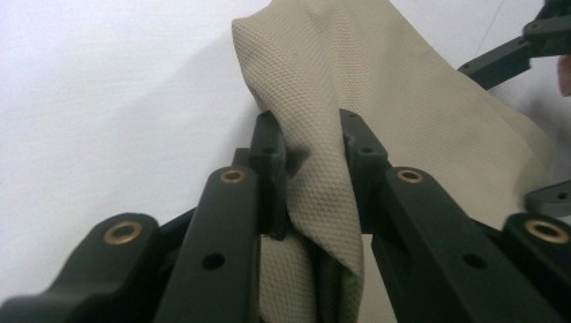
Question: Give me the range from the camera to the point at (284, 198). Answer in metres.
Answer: 0.087 m

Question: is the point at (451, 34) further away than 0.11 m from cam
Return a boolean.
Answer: true

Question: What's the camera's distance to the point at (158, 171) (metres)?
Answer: 0.136 m

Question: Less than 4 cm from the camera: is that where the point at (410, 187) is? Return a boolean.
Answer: false

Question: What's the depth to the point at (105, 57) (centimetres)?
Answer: 15.3 cm

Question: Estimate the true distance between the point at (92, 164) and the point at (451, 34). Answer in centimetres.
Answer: 25.5 cm

